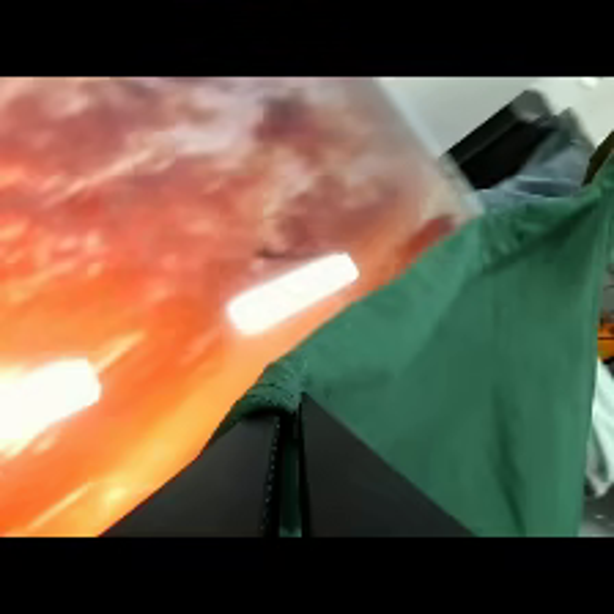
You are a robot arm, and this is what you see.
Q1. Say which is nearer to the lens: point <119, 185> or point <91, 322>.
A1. Should be point <91, 322>.

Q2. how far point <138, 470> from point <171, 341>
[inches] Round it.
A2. Best guess: 5 inches.

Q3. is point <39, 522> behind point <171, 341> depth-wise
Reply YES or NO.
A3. NO.

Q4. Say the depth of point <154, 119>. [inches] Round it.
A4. That's 29 inches.

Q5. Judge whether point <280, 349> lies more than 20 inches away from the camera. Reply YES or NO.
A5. YES.

